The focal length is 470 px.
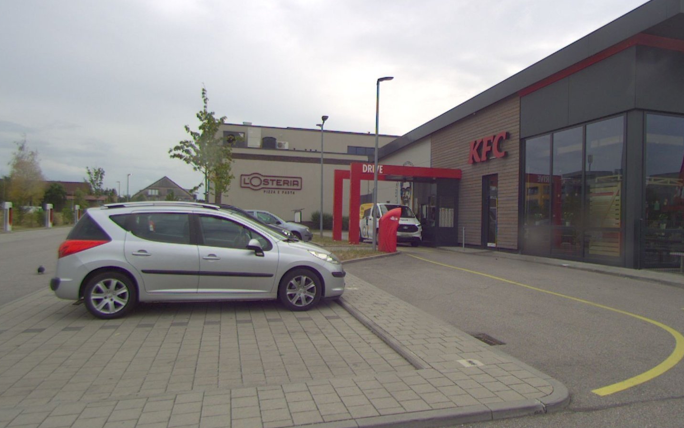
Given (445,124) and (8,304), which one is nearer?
(8,304)

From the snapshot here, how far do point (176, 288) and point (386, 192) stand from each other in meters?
25.2

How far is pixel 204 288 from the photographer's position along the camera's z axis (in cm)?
665

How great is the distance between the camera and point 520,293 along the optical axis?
8369mm

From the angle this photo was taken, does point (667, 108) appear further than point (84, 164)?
No

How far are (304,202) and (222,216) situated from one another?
37.1 metres

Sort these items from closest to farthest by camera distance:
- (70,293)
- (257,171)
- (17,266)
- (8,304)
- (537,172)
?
(70,293)
(8,304)
(17,266)
(537,172)
(257,171)

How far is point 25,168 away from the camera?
5812 cm

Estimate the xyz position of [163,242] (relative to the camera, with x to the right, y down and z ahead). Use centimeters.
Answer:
(-244, 38, 661)

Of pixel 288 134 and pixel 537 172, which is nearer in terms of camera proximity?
pixel 537 172

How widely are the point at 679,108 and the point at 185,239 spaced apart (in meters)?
13.2

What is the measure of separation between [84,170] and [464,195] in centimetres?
4296

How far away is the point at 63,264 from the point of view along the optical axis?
6220mm

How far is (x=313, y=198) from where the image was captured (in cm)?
4427

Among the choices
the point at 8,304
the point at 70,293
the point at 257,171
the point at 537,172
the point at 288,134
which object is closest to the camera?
the point at 70,293

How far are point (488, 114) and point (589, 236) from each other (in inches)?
353

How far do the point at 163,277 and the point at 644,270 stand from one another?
10548 millimetres

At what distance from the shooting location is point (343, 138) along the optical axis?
1913 inches

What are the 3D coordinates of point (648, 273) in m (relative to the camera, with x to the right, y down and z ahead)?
(6.97, 1.30, 10.27)

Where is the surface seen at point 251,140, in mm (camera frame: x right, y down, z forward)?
(-8465, -6663, 44722)

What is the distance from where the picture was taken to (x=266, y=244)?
695 cm

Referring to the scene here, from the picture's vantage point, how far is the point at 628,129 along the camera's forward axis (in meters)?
12.2

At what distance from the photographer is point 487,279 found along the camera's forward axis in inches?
392
